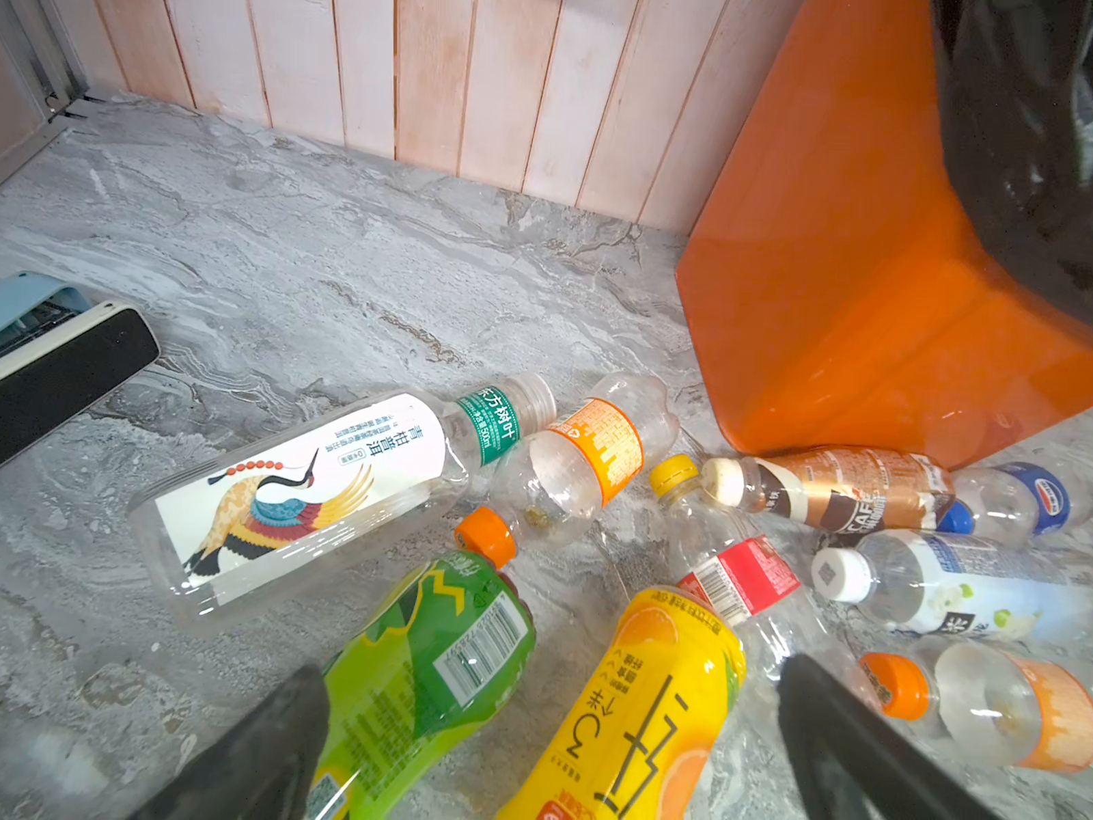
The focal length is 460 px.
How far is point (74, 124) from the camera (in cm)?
37.1
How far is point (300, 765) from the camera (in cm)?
8.3
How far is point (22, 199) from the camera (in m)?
0.317
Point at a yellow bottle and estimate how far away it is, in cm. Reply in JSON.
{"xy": [642, 709], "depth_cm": 19.0}
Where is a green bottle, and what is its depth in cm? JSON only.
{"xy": [421, 674], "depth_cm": 17.2}
